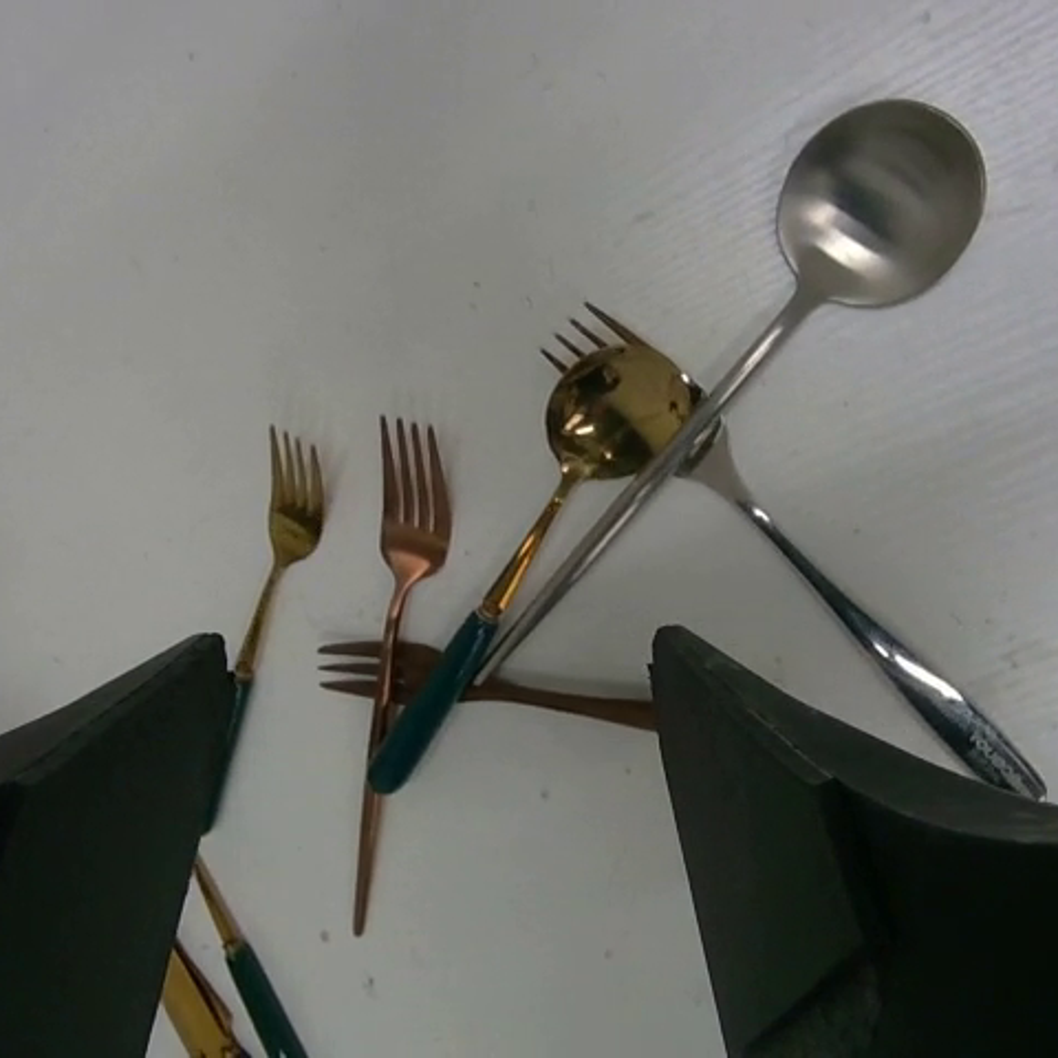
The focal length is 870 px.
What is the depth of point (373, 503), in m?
0.313
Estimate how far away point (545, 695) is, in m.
0.297
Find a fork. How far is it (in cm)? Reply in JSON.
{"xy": [413, 474], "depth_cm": 30.2}
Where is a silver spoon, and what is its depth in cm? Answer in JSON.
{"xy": [884, 188], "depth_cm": 21.5}
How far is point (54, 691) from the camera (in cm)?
40.1
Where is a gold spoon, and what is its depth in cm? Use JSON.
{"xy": [620, 402], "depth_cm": 24.0}
